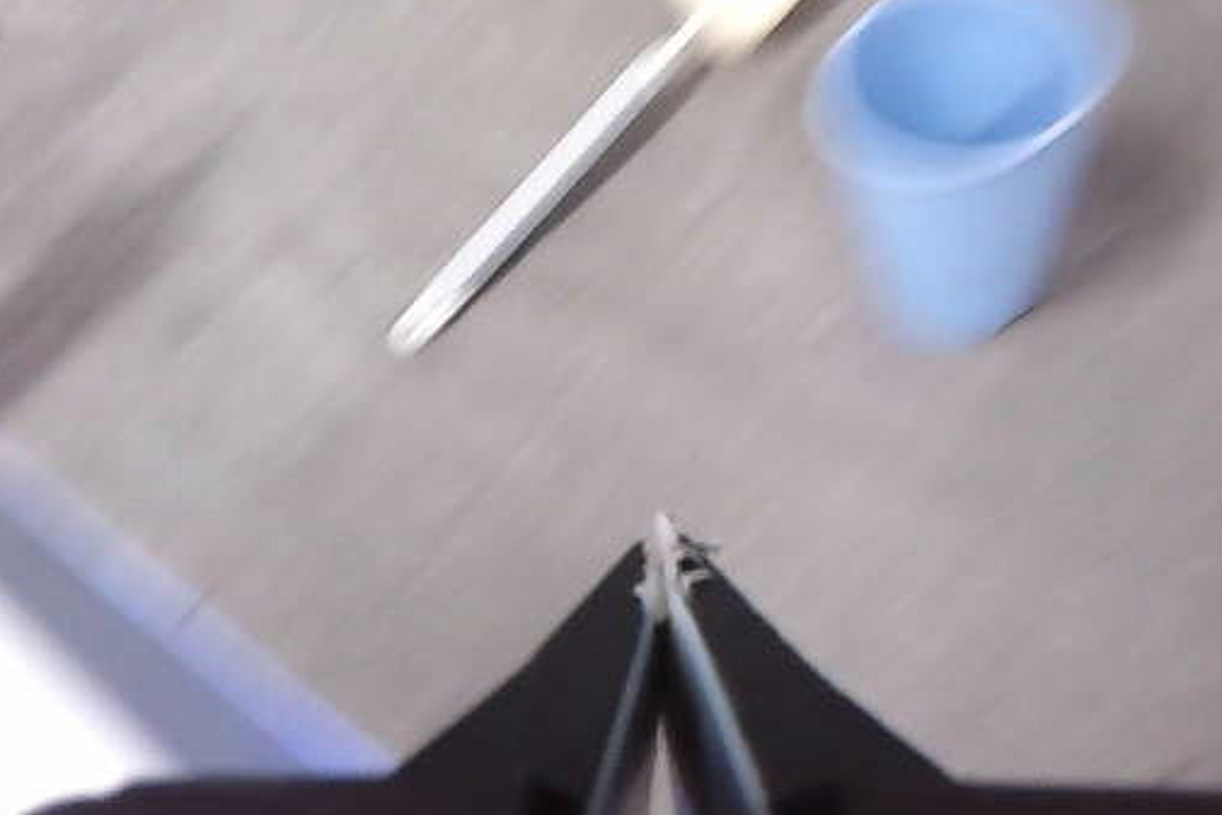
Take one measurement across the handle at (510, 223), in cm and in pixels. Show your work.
Real span ≈ 20.6 cm
Opposite edges: (394, 349), (698, 21)
Span in pixels = √((698 − 394)² + (349 − 21)²) = 447 px
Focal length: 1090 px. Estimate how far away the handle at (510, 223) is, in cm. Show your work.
Distance = focal length × real span ÷ span in pixels = 1090 × 20.6 ÷ 447 = 50.2 cm
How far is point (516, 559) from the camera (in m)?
0.406
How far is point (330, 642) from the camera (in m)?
0.404
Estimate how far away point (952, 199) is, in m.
0.331
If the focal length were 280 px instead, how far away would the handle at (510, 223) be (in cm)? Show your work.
Distance = focal length × real span ÷ span in pixels = 280 × 20.6 ÷ 447 = 12.9 cm
